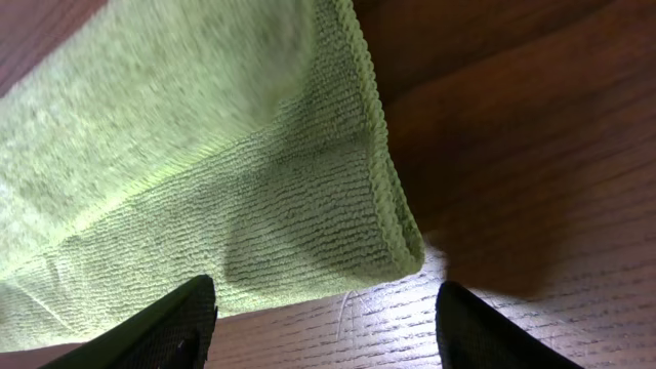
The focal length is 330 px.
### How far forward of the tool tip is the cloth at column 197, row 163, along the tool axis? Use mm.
Approximately 40 mm.

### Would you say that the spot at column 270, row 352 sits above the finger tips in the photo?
No.

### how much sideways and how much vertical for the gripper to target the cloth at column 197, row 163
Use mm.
Left: 46 mm, then up: 28 mm.

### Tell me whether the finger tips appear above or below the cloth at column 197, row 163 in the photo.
Below.

